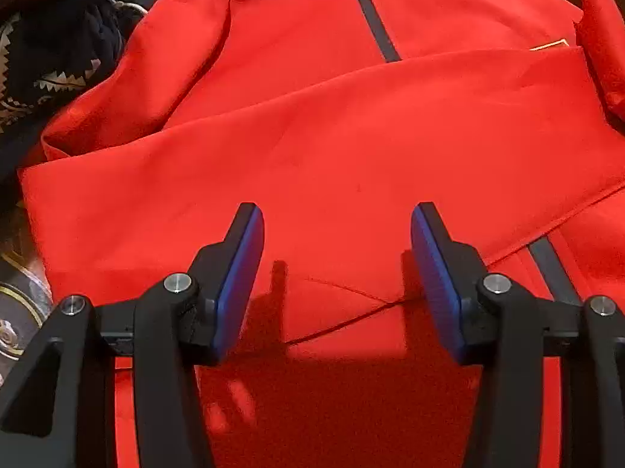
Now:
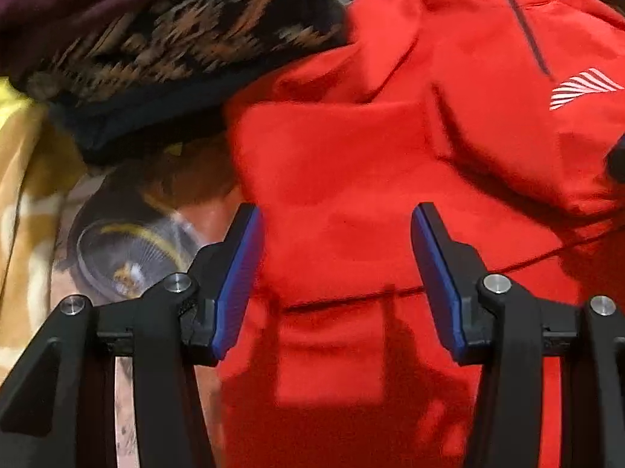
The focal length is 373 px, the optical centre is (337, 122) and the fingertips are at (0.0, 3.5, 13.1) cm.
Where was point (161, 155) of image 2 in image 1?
[14, 210]
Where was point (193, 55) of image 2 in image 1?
out of view
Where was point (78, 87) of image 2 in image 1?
out of view
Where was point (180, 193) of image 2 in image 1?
[26, 250]
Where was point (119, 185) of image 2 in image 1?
out of view
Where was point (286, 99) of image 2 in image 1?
[60, 153]
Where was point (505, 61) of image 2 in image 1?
[330, 44]
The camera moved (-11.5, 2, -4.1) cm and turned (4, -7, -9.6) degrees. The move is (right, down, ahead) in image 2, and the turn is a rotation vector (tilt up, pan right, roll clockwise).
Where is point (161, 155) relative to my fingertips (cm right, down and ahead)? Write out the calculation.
Same point in image 1: (14, 210)
Lens distortion: too large to triangulate
Depth ≈ 30.7 cm
Right of the camera ≈ -15.8 cm
Down from the camera ≈ 3.0 cm
From the fingertips = (right, down, depth) - fingertips = (-15.8, 3.0, 30.7) - (0.0, 3.5, 13.1) = (-15.8, -0.5, 17.6) cm
Between the fingers? no
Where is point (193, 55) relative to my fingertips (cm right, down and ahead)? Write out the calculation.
Same point in image 1: out of view, so can't triangulate
Depth ≈ 21.8 cm
Right of the camera ≈ -9.0 cm
Down from the camera ≈ -4.2 cm
From the fingertips = (right, down, depth) - fingertips = (-9.0, -4.2, 21.8) - (0.0, 3.5, 13.1) = (-9.0, -7.7, 8.7) cm
Between the fingers? no
